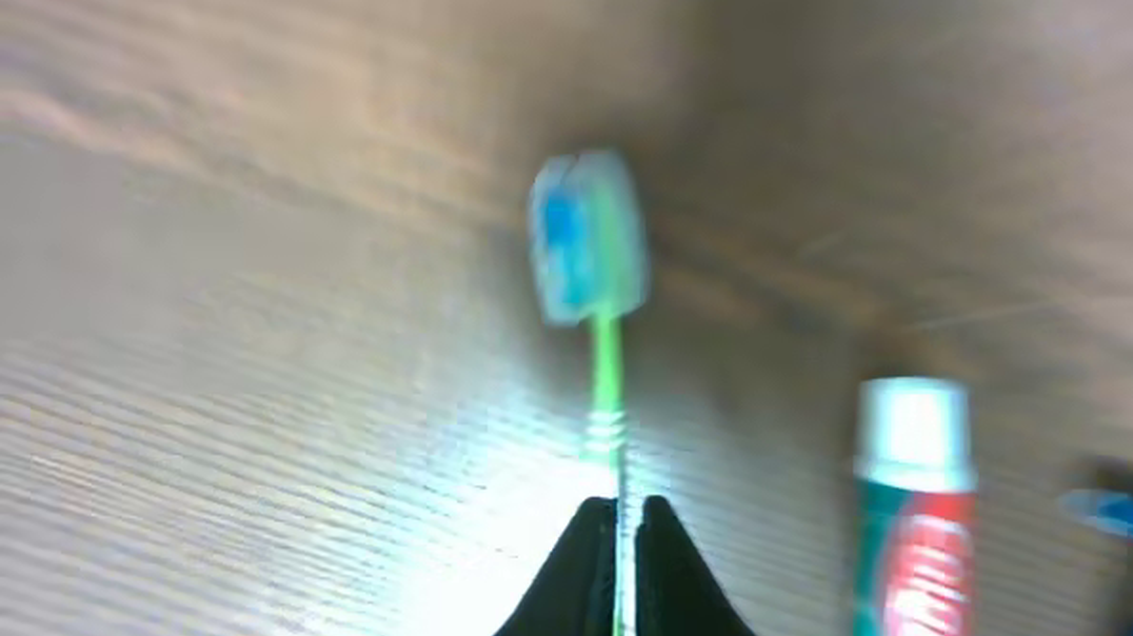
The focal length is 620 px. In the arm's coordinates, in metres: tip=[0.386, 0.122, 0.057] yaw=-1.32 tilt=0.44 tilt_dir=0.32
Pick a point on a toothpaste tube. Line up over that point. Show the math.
Toothpaste tube: at (916, 473)
Spot straight below the gripper: (617, 436)
Gap right in the image ~ 0.070 m
Gap up in the image ~ -0.002 m
Image right, in the arm's axes = (cos(yaw), sin(yaw)) = (cos(-1.32), sin(-1.32)) = (0.248, -0.969)
Image up, in the arm's axes = (-sin(yaw), cos(yaw)) = (0.969, 0.248)
Move = gap right * image right + gap up * image up = 0.070 * (0.248, -0.969) + (-0.002) * (0.969, 0.248) = (0.015, -0.068) m
Target = tip + move = (0.386, 0.122) + (0.015, -0.068) = (0.401, 0.054) m
Distance to move = sqrt(0.015**2 + (-0.068)**2) = 0.070 m
Lined up to begin with (within 0.02 m)? 0.070 >= 0.02, so no
